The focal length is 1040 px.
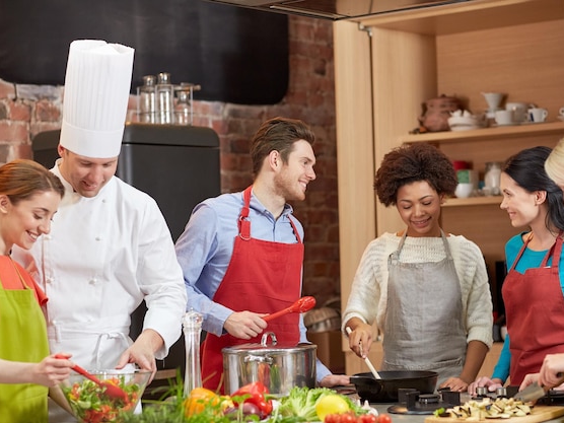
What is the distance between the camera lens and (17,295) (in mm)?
2481

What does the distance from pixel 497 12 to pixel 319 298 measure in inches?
72.6

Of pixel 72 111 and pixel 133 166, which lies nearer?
pixel 72 111

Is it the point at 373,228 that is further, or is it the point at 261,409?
the point at 373,228

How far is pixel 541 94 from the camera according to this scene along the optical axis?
4.76 meters

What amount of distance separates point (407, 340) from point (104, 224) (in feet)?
3.73

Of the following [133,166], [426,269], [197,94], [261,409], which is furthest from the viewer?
[197,94]

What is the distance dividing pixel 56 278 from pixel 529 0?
2.43 meters

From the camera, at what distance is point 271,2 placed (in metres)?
2.93

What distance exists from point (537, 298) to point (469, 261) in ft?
1.17

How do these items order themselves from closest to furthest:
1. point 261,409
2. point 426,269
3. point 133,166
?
point 261,409
point 426,269
point 133,166

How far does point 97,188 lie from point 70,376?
0.65 meters

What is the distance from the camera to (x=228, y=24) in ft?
17.2

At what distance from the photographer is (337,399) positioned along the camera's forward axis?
2410mm

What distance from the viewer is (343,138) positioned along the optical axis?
467cm

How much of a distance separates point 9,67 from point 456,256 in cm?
207

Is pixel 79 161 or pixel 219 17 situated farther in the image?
pixel 219 17

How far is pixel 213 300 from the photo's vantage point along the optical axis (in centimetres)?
330

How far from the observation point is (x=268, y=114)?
5.40m

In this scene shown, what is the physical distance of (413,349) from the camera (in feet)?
11.1

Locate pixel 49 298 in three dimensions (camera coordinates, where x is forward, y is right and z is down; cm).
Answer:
(272, -61, 23)

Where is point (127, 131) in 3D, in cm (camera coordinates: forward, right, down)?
(419, -62, -32)

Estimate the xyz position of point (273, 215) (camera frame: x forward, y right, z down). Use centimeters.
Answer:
(337, -3, 1)
